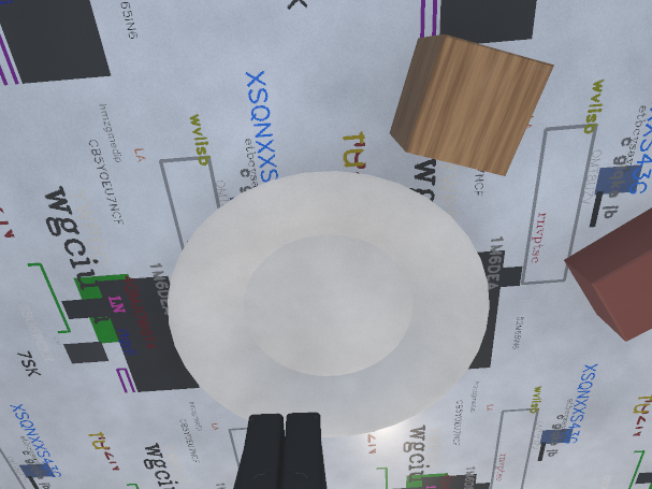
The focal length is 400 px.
Question: Which would the camera see as farther away: the plate at pixel 329,302 or the block at pixel 467,102?
Answer: I'd go with the plate.

Question: Tell me the distance between the plate at pixel 329,302 and the point at 146,334. Answer in m. A rough figure will do.
Answer: It's about 0.11 meters.

Question: What distance separates the point at 146,334 from the camera, in m? A rough figure will do.
Answer: Somewhere near 0.23 meters.

Question: Tell me the distance between the camera and the point at 71,488. Answer in m. A rough figure will do.
Answer: It's roughly 0.28 meters from the lens.

Question: How far is the block at pixel 467,102 away from the point at 342,183, in m? A rough figure will do.
Answer: My estimate is 0.06 meters.

Question: Between the point at 68,2 and the point at 54,300, how far is it, in m? A rough figure will do.
Answer: Close to 0.15 meters.

